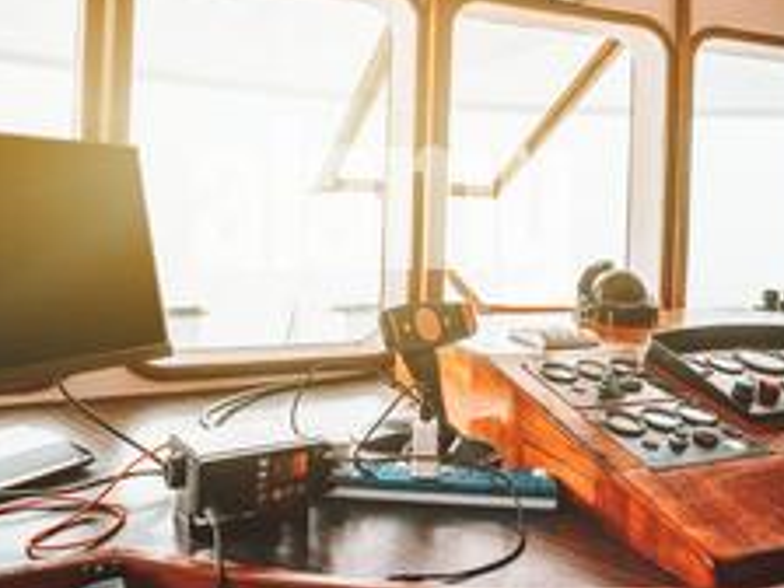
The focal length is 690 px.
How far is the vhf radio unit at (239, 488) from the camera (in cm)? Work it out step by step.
Endpoints: (162, 467), (335, 466)
True size ≈ 23.3 cm
Size in pixels = √((335 − 162)² + (467 − 466)²) = 173 px
Depth = focal length × true size / size in pixels = 690 × 23.3 / 173 = 92.9 cm
